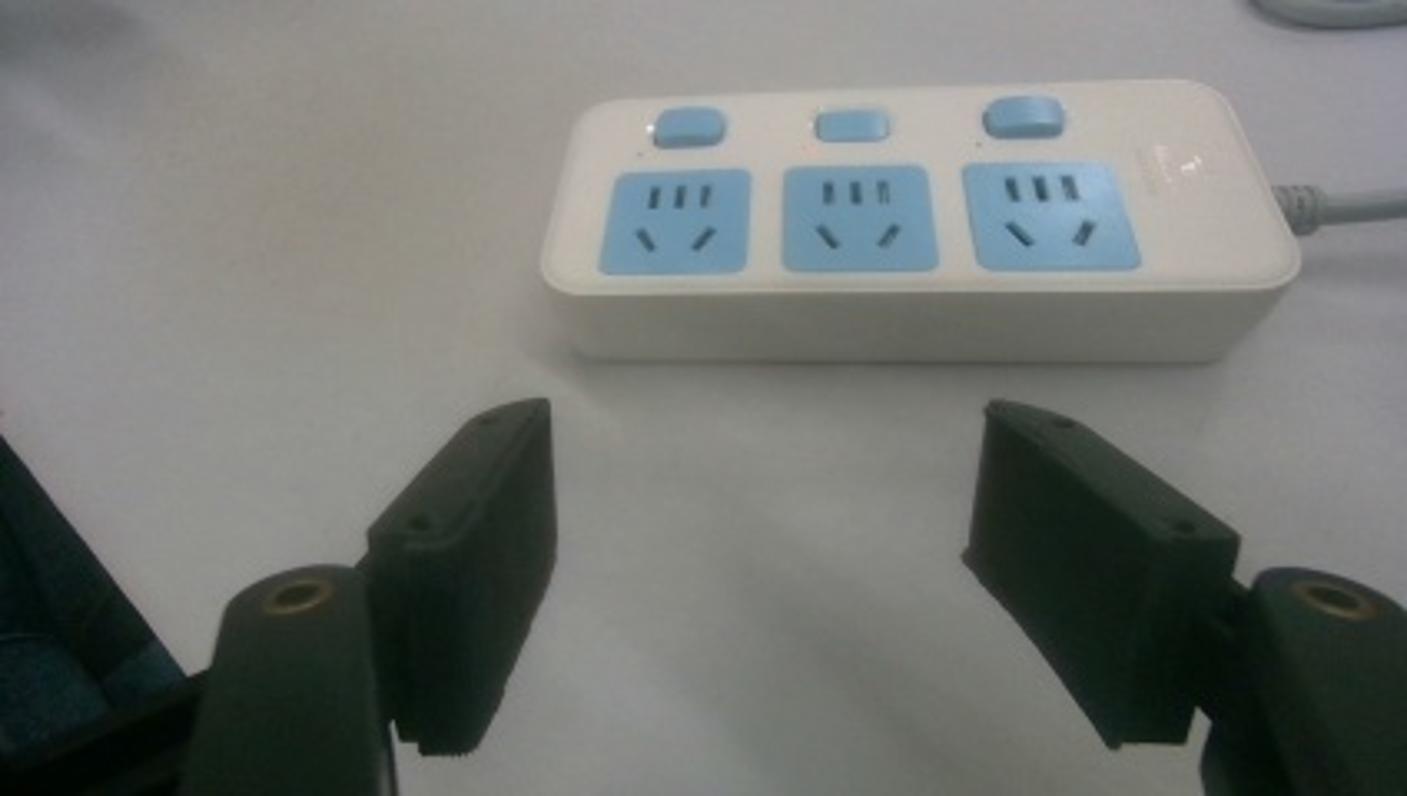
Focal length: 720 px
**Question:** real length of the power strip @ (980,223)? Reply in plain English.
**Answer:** About 16.5 centimetres, I think.

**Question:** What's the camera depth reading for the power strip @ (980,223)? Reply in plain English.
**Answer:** About 16.3 centimetres from the camera.

